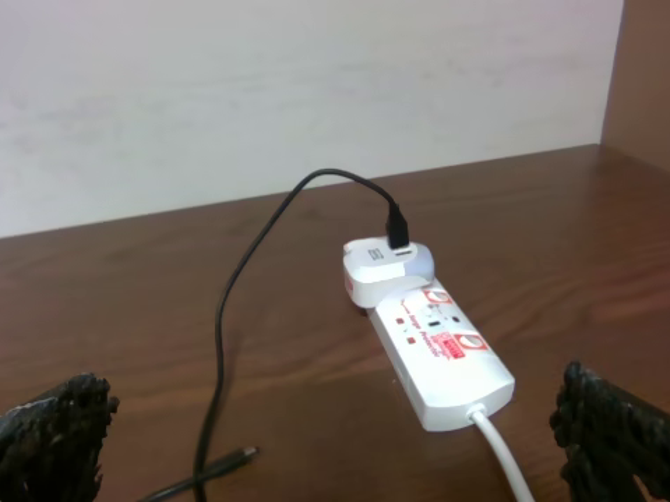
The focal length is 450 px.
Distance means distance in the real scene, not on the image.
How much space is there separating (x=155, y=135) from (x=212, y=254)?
171 millimetres

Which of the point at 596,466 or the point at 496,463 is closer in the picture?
the point at 596,466

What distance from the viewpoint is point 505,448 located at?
255 mm

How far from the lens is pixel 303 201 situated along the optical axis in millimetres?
595

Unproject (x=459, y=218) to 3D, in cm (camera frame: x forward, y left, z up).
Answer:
(52.0, -14.2, 3.8)

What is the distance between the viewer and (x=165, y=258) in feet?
1.617

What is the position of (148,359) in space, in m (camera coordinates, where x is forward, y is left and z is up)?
(0.358, 0.150, -0.087)

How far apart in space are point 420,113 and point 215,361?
0.427 metres

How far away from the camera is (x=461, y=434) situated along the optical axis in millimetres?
279

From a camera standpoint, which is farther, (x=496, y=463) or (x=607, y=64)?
(x=607, y=64)

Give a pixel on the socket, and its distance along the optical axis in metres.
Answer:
[440, 347], 0.307 metres

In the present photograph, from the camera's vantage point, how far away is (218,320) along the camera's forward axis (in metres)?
0.373

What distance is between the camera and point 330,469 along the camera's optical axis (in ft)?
0.873

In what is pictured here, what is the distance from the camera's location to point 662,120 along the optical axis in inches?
23.21

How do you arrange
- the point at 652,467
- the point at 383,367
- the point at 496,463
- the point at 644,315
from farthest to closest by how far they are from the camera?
the point at 644,315 → the point at 383,367 → the point at 496,463 → the point at 652,467

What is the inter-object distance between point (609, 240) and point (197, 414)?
420 millimetres

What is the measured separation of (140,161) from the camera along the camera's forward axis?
0.549 m

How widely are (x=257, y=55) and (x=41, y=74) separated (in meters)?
0.237
